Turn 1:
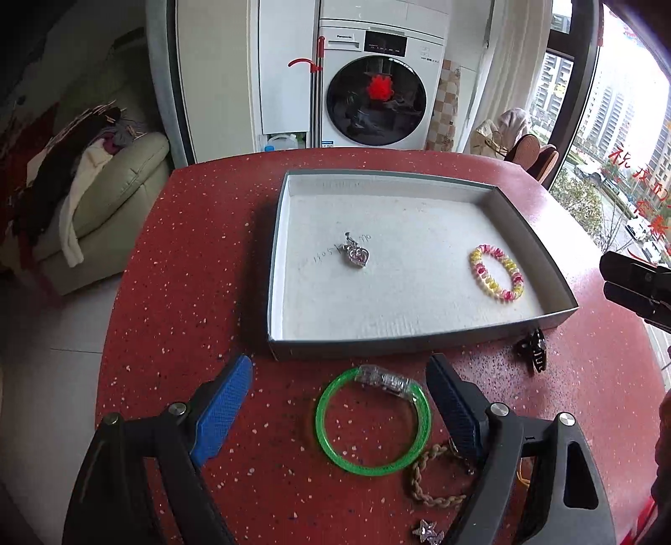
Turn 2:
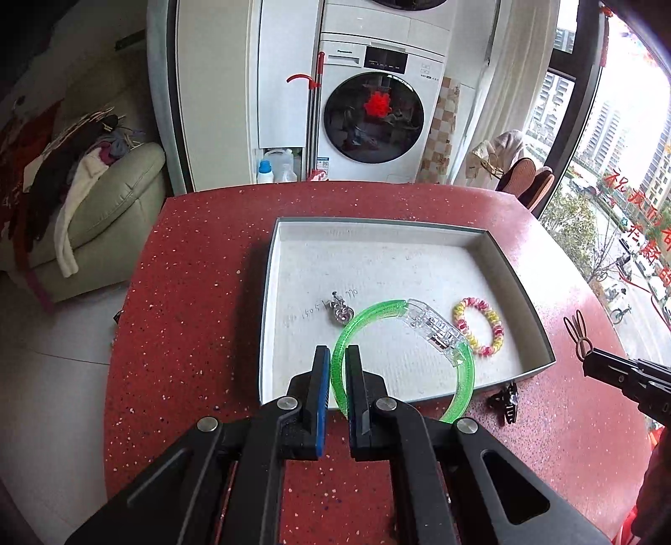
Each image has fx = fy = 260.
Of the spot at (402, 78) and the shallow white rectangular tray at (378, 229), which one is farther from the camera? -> The farther one is the spot at (402, 78).
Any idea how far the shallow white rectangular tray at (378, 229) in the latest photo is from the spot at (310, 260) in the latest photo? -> My estimate is 9.2 centimetres.
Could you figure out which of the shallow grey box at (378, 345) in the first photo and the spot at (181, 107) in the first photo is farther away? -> The spot at (181, 107) in the first photo is further away.
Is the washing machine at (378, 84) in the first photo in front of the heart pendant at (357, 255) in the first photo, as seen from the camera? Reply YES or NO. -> NO
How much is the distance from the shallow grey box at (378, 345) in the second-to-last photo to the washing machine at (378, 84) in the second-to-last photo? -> It's about 123.6 centimetres.
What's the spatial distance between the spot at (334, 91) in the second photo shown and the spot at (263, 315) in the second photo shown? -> 113.1 centimetres or so.
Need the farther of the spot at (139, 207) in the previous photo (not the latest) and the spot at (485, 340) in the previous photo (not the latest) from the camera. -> The spot at (139, 207) in the previous photo (not the latest) is further.
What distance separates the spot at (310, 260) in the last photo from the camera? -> About 29.1 centimetres from the camera.
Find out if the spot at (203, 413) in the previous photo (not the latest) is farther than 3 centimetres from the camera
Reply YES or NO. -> YES
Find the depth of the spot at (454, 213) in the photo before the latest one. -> Its depth is about 29.8 centimetres.
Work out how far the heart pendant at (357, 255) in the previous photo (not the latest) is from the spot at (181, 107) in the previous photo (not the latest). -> Roughly 96.0 centimetres.
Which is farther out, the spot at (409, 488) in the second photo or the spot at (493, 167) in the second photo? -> I think the spot at (493, 167) in the second photo.
